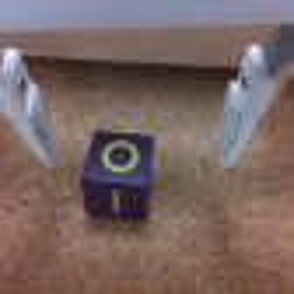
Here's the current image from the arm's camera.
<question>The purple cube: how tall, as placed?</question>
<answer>34 mm</answer>
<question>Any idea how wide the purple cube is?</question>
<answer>34 mm</answer>
